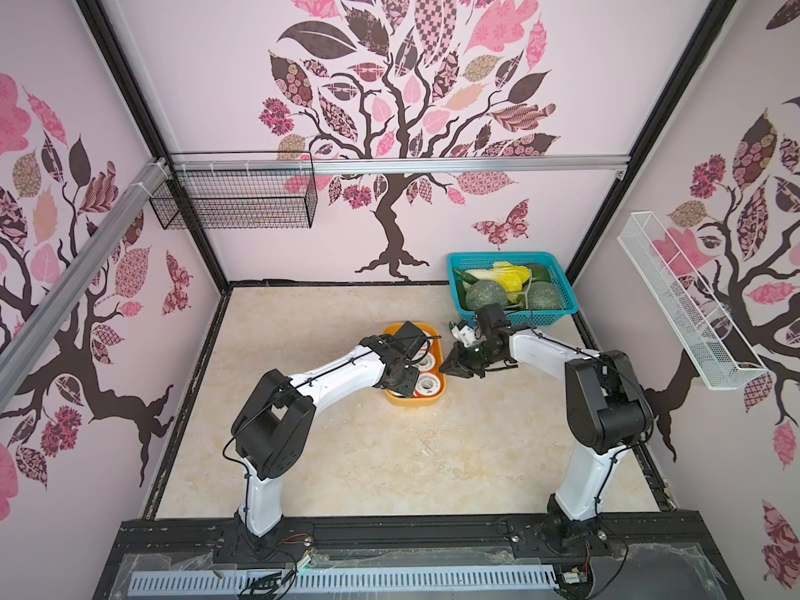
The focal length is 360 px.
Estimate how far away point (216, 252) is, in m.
1.183
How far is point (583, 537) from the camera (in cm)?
68.8
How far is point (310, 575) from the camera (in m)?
0.719
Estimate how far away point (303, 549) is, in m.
0.738
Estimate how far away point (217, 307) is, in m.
1.240
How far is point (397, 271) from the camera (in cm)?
124.4
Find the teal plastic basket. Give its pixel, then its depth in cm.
(458, 260), 118.3 cm
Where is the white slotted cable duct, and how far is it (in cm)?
(456, 578), 71.6 cm
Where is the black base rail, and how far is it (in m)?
(628, 557), 0.728 m
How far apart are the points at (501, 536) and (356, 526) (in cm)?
30.8
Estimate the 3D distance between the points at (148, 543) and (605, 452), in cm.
89.4
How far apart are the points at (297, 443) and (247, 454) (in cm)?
7.6
